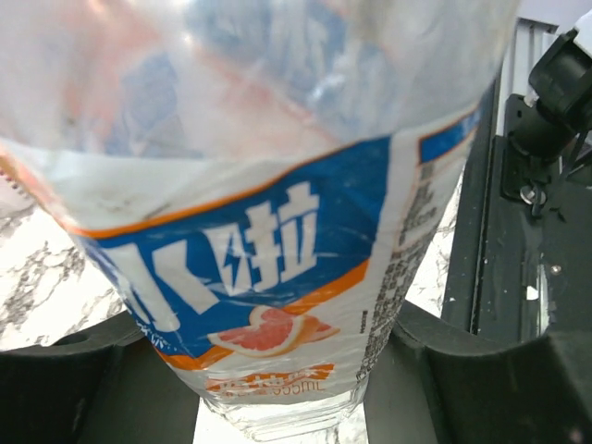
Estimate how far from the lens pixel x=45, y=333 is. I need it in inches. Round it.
Maybe 13 inches.
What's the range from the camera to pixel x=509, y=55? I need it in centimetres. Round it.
60 centimetres from the camera.
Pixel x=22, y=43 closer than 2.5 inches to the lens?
Yes
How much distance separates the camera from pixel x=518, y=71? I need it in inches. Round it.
Its depth is about 23 inches.
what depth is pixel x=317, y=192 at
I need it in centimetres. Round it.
Roughly 5 centimetres.
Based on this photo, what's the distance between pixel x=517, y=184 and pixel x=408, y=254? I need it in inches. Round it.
Close to 19 inches.
